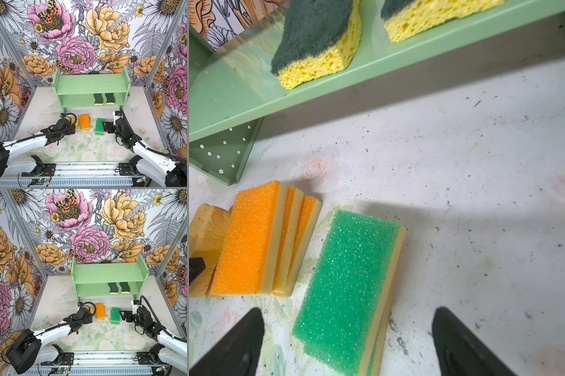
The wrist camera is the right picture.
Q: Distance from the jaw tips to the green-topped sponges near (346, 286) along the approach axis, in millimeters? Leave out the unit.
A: 67
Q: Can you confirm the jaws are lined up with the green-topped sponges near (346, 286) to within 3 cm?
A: No.
